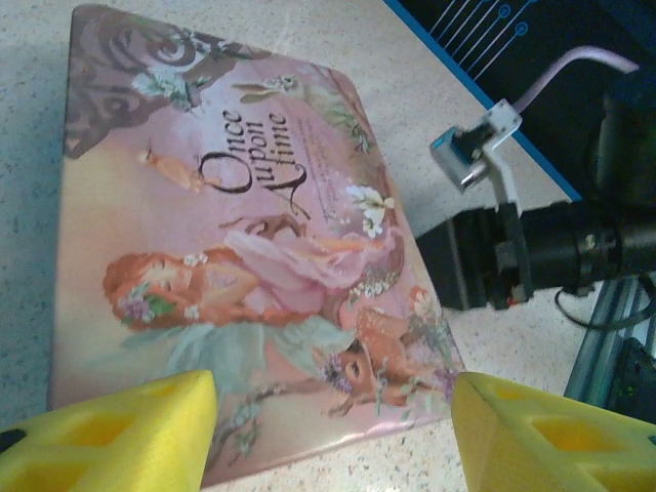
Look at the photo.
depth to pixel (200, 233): 17.3 centimetres
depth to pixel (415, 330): 19.9 centimetres
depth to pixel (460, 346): 33.0 centimetres
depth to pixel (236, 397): 14.2 centimetres
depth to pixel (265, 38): 42.6 centimetres
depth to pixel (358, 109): 27.9 centimetres
